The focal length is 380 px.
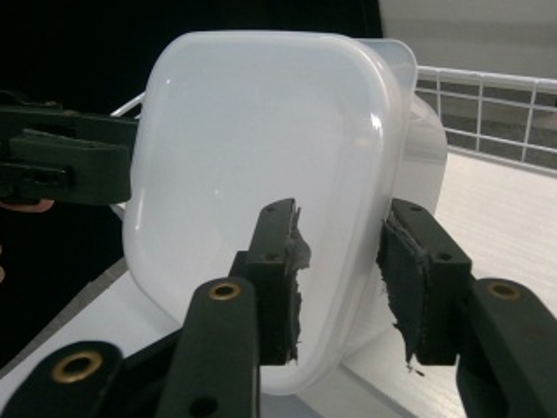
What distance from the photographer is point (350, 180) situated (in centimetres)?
10.8

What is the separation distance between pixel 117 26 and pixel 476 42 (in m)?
1.262

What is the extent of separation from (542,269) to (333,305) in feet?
0.377

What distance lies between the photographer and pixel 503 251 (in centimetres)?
17.2

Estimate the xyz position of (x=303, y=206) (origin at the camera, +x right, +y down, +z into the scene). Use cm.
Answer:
(0.9, -0.1, 12.6)

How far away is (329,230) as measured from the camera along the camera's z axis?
0.113m

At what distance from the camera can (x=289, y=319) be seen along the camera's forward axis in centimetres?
8.0

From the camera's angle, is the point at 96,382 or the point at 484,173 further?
the point at 484,173

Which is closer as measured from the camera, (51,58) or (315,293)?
(315,293)

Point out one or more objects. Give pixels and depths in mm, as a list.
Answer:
- container (255,148): 154 mm

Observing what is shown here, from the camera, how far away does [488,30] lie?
1.351m

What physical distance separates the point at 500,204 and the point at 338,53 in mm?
131

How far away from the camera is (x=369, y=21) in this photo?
1594mm

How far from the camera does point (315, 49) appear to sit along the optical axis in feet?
0.414

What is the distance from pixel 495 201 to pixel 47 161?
8.10 inches

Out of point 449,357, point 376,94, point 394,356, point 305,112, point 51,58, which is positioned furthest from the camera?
point 51,58

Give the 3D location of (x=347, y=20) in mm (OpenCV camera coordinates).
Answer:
(290, -793, 1564)

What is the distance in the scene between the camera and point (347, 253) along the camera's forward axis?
0.347 ft
